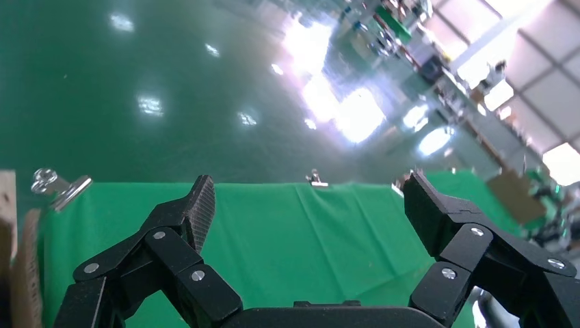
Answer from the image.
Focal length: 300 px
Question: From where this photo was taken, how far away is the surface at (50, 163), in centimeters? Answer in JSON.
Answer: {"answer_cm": 45.0}

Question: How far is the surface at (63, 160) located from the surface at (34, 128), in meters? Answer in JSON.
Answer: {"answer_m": 0.064}

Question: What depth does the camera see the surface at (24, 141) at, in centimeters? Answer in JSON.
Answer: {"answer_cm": 44.2}

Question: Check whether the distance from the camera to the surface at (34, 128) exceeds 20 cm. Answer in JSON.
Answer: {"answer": true}

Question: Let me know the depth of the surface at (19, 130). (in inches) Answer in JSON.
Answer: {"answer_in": 17.5}

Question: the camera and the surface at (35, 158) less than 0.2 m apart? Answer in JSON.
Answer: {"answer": false}

